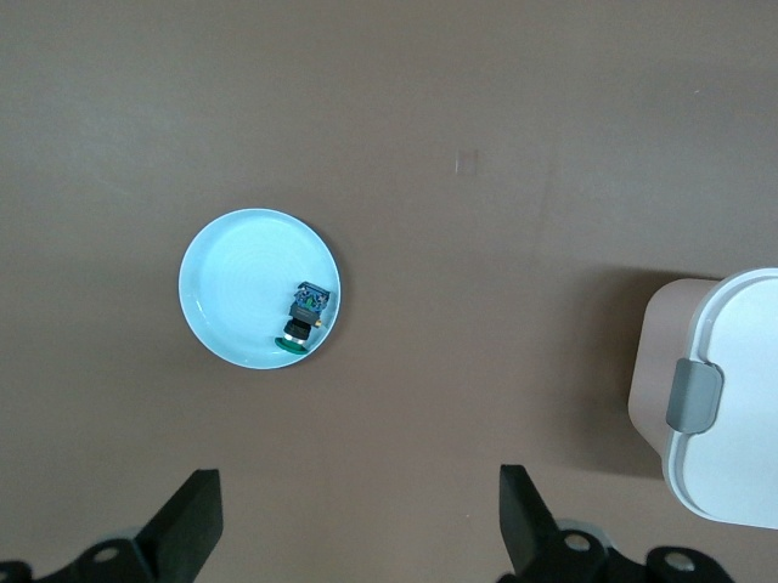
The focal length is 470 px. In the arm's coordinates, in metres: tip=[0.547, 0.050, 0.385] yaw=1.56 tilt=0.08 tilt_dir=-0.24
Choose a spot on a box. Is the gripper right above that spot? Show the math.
Box: at (729, 402)
Spot straight below the gripper: (389, 296)
Error right in the image ≈ 0.300 m
Error up in the image ≈ -0.076 m
Image right, in the arm's axes = (cos(yaw), sin(yaw)) = (cos(1.56), sin(1.56)) = (0.011, 1.000)
Image up, in the arm's axes = (-sin(yaw), cos(yaw)) = (-1.000, 0.011)
Move = error right · image right + error up · image up = 0.300 · (0.011, 1.000) + (-0.076) · (-1.000, 0.011) = (0.079, 0.299) m
Target = tip + move = (0.547, 0.050) + (0.079, 0.299) = (0.626, 0.349) m
Length of the move = √(0.079² + 0.299²) = 0.309 m
Lined up (within 0.02 m)? 0.309 ≥ 0.02, so no
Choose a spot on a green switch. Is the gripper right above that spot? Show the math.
Green switch: at (305, 318)
Spot straight below the gripper: (389, 296)
Error right in the image ≈ -0.093 m
Error up in the image ≈ -0.019 m
Image right, in the arm's axes = (cos(yaw), sin(yaw)) = (cos(1.56), sin(1.56)) = (0.011, 1.000)
Image up, in the arm's axes = (-sin(yaw), cos(yaw)) = (-1.000, 0.011)
Move = error right · image right + error up · image up = -0.093 · (0.011, 1.000) + (-0.019) · (-1.000, 0.011) = (0.018, -0.093) m
Target = tip + move = (0.547, 0.050) + (0.018, -0.093) = (0.565, -0.043) m
Length of the move = √(0.018² + (-0.093)²) = 0.095 m
Lined up (within 0.02 m)? 0.095 ≥ 0.02, so no
